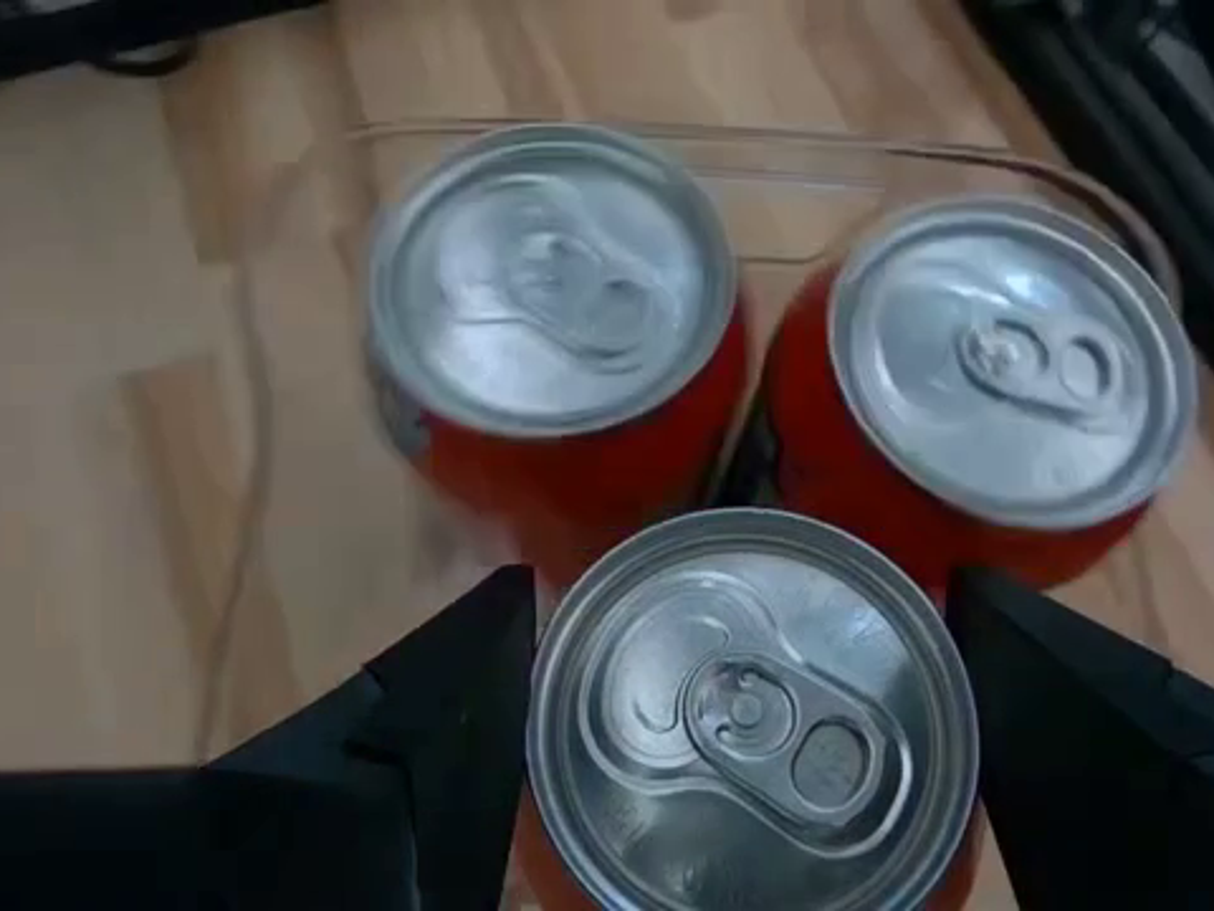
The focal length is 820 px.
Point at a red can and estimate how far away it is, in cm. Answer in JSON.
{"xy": [977, 403], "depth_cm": 11.4}
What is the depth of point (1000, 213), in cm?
12.3
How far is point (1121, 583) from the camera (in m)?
0.236
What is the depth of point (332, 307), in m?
0.261
